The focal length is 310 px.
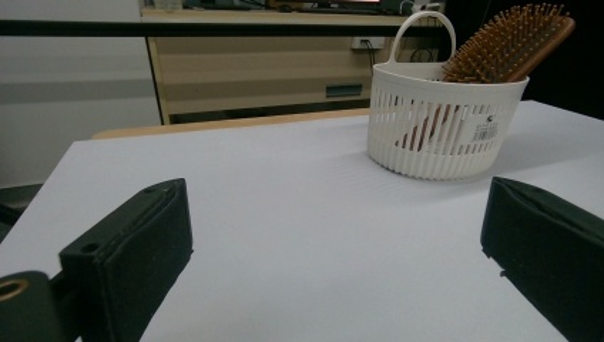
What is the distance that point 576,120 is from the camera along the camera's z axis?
0.522m

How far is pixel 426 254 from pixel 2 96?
1495 mm

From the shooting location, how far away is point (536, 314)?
181 mm

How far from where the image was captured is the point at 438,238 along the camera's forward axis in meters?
0.240

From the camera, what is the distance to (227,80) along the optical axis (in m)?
1.404

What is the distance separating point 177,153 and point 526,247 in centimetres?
34.9

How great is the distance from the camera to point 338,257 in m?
0.218

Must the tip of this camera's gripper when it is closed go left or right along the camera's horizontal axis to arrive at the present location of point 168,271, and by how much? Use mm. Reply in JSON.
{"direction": "left", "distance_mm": 43}

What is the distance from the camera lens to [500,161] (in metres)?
0.368

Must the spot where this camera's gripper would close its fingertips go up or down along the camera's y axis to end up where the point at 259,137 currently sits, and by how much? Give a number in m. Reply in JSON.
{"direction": "up", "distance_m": 0.052}

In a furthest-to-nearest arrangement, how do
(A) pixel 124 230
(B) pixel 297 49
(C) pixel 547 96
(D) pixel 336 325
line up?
(B) pixel 297 49 → (C) pixel 547 96 → (D) pixel 336 325 → (A) pixel 124 230

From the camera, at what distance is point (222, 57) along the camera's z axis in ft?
4.418

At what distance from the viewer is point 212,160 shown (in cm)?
34.7

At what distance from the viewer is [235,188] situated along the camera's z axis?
295mm

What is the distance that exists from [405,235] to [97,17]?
1.330 metres

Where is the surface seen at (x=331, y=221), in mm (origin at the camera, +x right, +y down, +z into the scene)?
(24, 41, 255)

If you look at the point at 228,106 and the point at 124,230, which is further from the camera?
the point at 228,106

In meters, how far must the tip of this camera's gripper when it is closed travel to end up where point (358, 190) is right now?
0.192

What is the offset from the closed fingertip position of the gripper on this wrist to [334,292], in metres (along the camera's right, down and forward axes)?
(0.010, 0.068, 0.077)

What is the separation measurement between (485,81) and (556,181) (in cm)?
13.3

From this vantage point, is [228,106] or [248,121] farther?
[228,106]

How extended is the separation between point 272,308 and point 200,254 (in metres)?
0.069

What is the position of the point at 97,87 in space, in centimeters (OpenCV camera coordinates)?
(-80.3, -32.8, 120.3)

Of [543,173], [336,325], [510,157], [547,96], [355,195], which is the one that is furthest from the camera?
[547,96]

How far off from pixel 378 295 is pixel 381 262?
29 millimetres

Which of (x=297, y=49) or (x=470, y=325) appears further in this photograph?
(x=297, y=49)

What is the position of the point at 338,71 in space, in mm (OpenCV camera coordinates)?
(184, -510, 1588)
